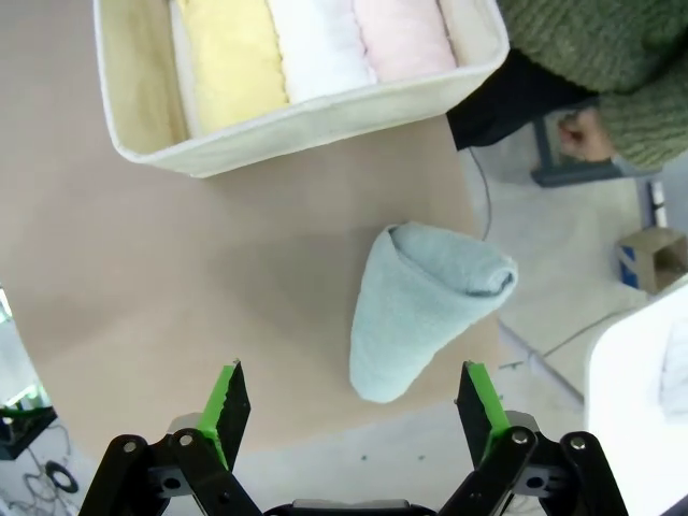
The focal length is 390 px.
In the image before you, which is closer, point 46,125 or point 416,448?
point 46,125

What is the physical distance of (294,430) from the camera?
0.429m

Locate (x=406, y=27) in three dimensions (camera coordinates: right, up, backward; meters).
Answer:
(0.051, 0.197, -0.277)

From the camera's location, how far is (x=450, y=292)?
0.207 metres

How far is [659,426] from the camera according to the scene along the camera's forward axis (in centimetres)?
47.1

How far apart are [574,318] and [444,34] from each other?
1456 millimetres

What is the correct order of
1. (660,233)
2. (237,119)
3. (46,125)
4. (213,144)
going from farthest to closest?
(660,233) → (46,125) → (237,119) → (213,144)

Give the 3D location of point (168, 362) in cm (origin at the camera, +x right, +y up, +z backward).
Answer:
(-20.2, -11.0, -40.8)

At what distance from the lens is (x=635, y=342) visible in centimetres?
44.0

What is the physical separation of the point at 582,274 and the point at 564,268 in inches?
3.76

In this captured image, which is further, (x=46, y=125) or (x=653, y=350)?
(x=653, y=350)

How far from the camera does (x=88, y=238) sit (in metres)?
0.377

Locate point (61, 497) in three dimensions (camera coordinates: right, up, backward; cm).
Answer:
(-161.7, -131.7, -152.1)

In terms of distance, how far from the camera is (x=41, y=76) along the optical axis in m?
0.335

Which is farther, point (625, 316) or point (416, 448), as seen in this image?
point (416, 448)

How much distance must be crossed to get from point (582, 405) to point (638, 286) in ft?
2.972

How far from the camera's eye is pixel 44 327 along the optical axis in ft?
1.305

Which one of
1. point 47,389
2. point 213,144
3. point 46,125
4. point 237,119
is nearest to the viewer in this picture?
point 213,144

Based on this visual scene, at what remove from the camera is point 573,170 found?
1047 mm

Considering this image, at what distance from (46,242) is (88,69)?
211 millimetres

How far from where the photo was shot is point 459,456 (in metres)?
1.482

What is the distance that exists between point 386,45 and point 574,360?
1.598 m

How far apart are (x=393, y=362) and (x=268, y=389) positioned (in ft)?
0.567
